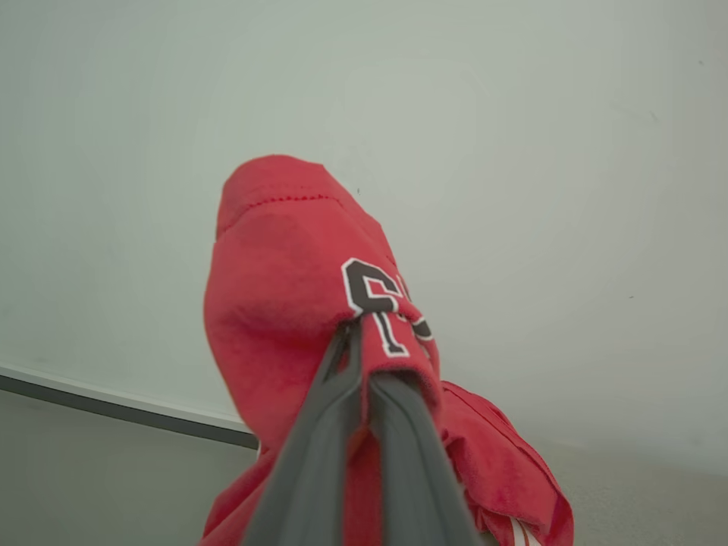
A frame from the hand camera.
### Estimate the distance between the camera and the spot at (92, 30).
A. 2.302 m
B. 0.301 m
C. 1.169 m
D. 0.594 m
D. 0.594 m

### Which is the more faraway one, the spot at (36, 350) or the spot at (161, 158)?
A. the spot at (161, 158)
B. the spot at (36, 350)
B. the spot at (36, 350)

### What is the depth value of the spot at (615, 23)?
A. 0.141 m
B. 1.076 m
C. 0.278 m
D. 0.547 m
D. 0.547 m

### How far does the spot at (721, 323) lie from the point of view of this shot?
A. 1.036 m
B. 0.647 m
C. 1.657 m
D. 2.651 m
B. 0.647 m

